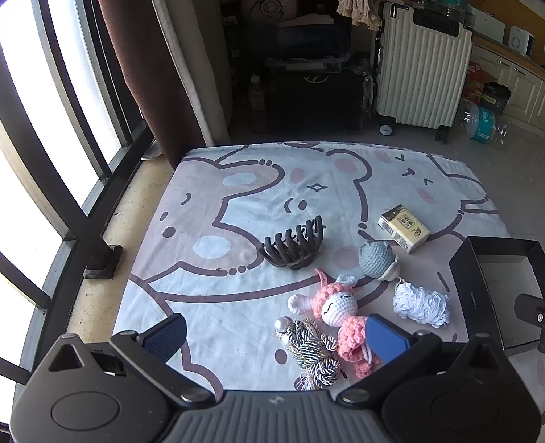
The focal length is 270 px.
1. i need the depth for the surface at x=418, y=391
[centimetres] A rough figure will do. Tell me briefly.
The surface at x=418, y=391 is at a depth of 5 cm.
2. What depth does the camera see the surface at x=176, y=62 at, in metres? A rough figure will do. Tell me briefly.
The camera is separated from the surface at x=176, y=62 by 0.42 m.
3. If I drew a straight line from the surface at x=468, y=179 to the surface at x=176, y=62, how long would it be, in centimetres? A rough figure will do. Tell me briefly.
Measured point to point, the surface at x=468, y=179 and the surface at x=176, y=62 are 68 cm apart.
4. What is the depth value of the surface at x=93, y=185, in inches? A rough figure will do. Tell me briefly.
Relative to the camera, the surface at x=93, y=185 sits at a depth of 19 in.
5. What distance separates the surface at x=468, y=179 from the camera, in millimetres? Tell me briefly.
In camera coordinates, the surface at x=468, y=179 has a depth of 525 mm.
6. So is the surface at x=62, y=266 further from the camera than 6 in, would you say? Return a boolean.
True
